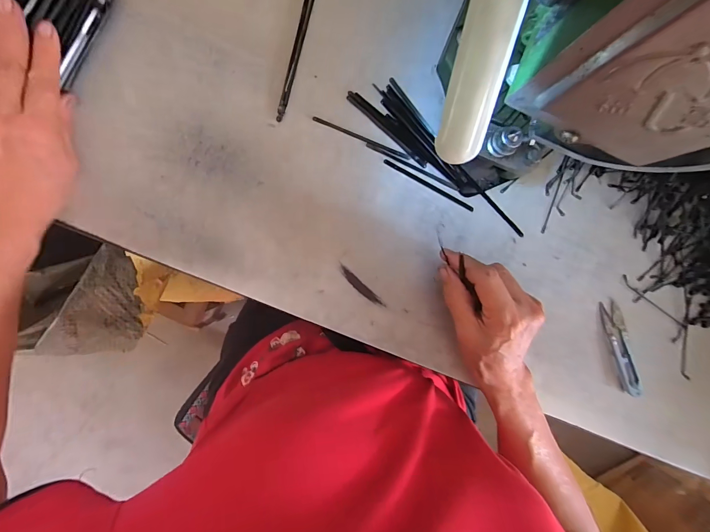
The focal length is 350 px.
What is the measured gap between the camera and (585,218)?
0.36 m

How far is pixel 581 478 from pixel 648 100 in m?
1.31

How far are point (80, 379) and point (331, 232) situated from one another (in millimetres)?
1227

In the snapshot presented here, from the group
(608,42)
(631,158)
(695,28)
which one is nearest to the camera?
(695,28)

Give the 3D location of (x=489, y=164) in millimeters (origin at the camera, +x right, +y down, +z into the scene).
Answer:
(131, -98, 340)

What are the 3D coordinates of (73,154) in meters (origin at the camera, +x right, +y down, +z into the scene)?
(-0.249, -0.099, 0.310)

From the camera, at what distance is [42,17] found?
28.2cm

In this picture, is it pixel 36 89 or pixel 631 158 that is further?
pixel 36 89

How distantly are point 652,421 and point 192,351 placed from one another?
1047mm

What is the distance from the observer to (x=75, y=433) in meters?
1.13

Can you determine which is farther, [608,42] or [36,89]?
[36,89]

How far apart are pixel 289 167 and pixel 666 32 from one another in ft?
0.90

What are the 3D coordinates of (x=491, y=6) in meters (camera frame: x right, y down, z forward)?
(0.058, -0.110, 0.149)

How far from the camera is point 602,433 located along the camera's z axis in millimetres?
367

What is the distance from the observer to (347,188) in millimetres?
341

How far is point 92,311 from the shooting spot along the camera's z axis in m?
0.41

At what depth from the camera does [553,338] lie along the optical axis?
14.46 inches

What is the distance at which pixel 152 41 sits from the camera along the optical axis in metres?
0.32

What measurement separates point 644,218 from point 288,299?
0.37 metres

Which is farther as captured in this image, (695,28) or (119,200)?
(119,200)

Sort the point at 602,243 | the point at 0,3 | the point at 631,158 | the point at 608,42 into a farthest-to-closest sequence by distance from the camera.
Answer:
1. the point at 602,243
2. the point at 0,3
3. the point at 631,158
4. the point at 608,42

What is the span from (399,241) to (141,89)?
0.28 m

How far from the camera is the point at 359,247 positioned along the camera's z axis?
0.35m
